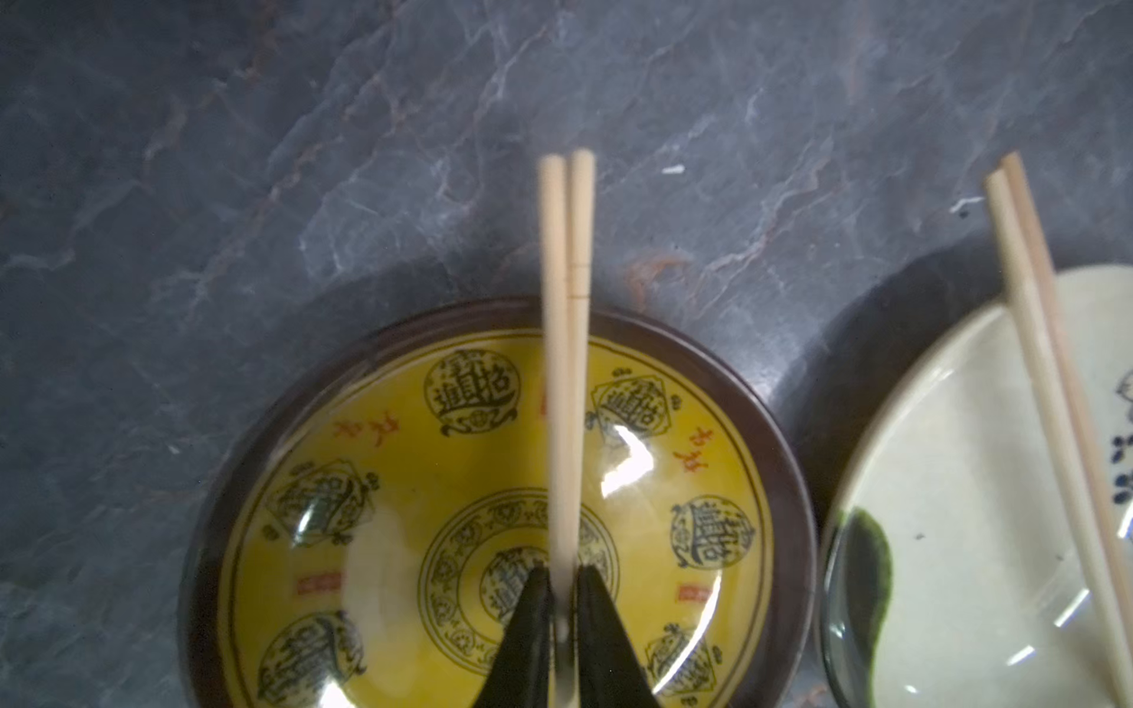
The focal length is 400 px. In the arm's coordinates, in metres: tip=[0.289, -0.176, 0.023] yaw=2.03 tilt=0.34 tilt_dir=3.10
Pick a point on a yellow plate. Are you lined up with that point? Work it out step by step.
Yellow plate: at (275, 441)
Where the gripper would land: (563, 582)
Gap right in the picture ≈ -0.059 m
Gap up in the picture ≈ 0.037 m
Picture right, in the arm's axes = (cos(yaw), sin(yaw)) = (cos(2.03), sin(2.03)) = (-0.443, 0.896)
Picture up, in the arm's axes = (-sin(yaw), cos(yaw)) = (-0.896, -0.443)
Move = gap right * picture right + gap up * picture up = -0.059 * (-0.443, 0.896) + 0.037 * (-0.896, -0.443) = (-0.007, -0.069) m
Goal = tip + move = (0.289, -0.176) + (-0.007, -0.069) = (0.282, -0.245) m
Distance to move = sqrt((-0.007)^2 + (-0.069)^2) = 0.069 m
Lined up (within 0.02 m)? 0.069 >= 0.02, so no
